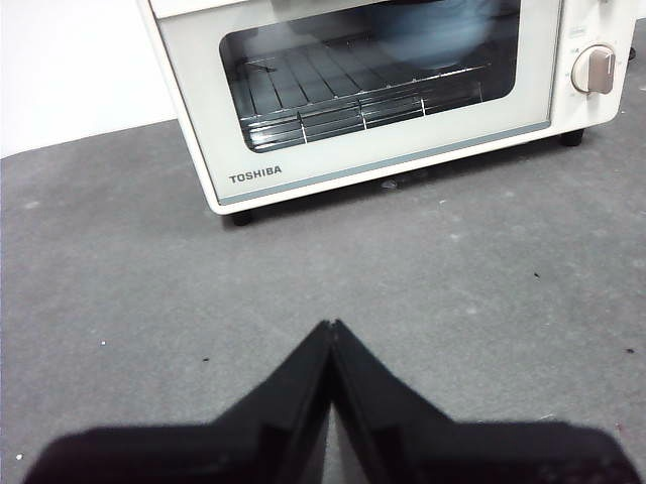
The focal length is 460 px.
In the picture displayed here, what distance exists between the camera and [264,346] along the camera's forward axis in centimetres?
28.1

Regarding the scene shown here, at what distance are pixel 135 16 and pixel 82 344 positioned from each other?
476 mm

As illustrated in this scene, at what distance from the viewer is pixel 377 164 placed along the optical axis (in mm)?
384

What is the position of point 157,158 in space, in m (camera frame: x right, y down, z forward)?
(-0.211, -0.103, 0.563)

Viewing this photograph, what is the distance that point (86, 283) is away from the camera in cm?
36.7

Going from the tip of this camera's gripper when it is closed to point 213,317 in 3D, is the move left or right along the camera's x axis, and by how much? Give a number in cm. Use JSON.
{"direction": "left", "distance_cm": 8.0}

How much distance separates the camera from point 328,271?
0.333 metres

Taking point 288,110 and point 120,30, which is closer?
point 288,110

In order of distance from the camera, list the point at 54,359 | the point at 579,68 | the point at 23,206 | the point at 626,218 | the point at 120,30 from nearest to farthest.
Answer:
the point at 54,359 → the point at 626,218 → the point at 579,68 → the point at 23,206 → the point at 120,30

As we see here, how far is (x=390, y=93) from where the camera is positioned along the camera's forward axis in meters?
0.353

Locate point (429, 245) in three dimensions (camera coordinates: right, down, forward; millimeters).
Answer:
(73, 2, 340)

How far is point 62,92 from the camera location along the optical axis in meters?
0.631

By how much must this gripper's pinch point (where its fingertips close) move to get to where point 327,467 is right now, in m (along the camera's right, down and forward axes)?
(-0.002, 0.074, 0.088)

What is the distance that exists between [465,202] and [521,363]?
0.554 ft

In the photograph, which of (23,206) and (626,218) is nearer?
(626,218)

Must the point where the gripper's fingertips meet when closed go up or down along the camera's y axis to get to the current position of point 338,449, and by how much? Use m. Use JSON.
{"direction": "down", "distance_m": 0.068}

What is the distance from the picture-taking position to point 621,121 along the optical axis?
0.455 metres

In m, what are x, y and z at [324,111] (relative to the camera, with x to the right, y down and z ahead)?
(-0.005, -0.100, 0.350)

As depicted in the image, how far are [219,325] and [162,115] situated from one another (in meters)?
0.476

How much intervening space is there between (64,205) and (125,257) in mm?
161

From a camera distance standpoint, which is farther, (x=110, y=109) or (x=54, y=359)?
(x=110, y=109)

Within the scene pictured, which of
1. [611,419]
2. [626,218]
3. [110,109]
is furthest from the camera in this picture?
[110,109]

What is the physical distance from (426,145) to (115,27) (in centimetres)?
46.9

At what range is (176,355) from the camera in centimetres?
28.7

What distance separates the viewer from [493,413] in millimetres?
221

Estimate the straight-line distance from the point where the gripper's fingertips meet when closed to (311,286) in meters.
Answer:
0.199

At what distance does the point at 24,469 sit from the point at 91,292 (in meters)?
0.145
